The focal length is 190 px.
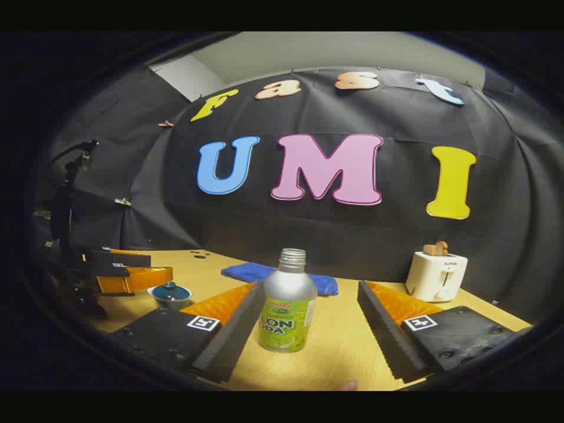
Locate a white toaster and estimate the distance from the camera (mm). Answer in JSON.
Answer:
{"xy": [436, 275], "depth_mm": 284}

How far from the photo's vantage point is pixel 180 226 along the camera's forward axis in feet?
2.427

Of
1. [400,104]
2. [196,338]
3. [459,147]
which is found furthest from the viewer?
[400,104]

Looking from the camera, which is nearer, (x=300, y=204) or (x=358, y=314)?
(x=358, y=314)

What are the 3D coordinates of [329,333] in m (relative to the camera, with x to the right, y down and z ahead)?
(0.067, 0.223, 0.234)

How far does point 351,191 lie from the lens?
0.505 metres

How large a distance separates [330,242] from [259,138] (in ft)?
1.591

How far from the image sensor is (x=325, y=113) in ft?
1.826

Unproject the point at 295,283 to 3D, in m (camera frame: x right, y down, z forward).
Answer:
(0.011, 0.081, 0.173)

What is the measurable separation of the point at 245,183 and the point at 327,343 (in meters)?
0.587

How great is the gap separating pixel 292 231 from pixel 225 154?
0.429m

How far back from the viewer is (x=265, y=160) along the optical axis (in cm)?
62.1

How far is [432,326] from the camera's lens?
0.159 feet

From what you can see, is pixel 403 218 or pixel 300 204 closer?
pixel 403 218

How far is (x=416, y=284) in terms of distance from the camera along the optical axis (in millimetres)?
330

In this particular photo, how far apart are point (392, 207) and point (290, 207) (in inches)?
12.02

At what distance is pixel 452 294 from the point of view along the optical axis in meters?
0.251

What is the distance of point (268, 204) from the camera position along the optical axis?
0.610 meters
